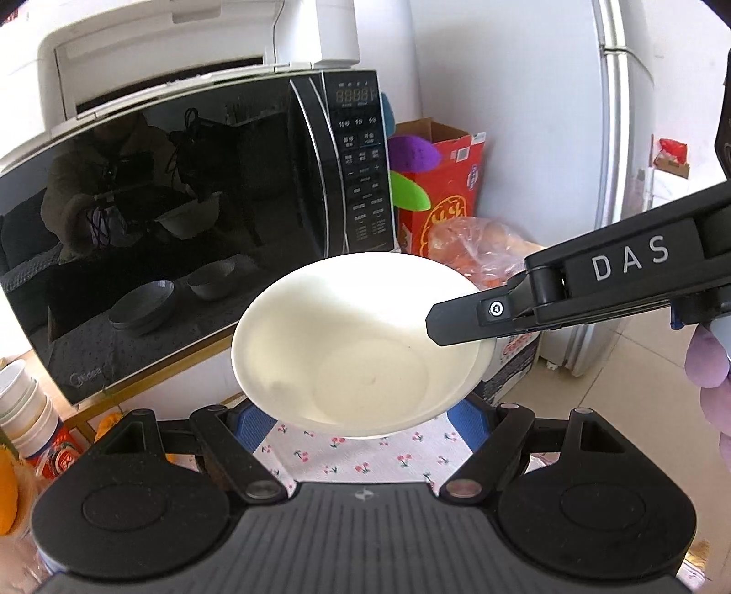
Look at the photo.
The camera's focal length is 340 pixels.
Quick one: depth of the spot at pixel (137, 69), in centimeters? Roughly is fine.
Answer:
Maybe 22 centimeters.
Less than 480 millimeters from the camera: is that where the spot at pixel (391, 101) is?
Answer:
No.
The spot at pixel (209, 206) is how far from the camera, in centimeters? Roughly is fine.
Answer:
Approximately 28 centimeters.
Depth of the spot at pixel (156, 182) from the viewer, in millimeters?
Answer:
I'd say 242 millimeters.
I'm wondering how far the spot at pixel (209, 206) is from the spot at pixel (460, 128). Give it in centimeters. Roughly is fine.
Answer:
Straight line: 64 centimeters.
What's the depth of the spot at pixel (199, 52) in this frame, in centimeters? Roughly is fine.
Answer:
Somewhere near 26 centimeters.
